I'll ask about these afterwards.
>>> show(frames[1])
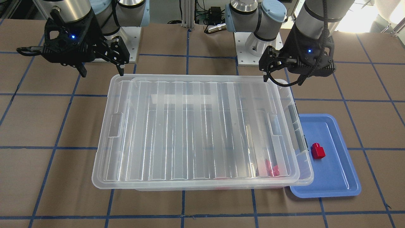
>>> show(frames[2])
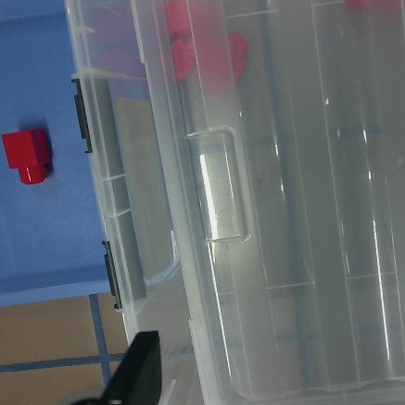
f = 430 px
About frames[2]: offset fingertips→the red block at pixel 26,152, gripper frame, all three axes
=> The move is 25.1 centimeters left, 5.8 centimeters up and 29.0 centimeters forward.
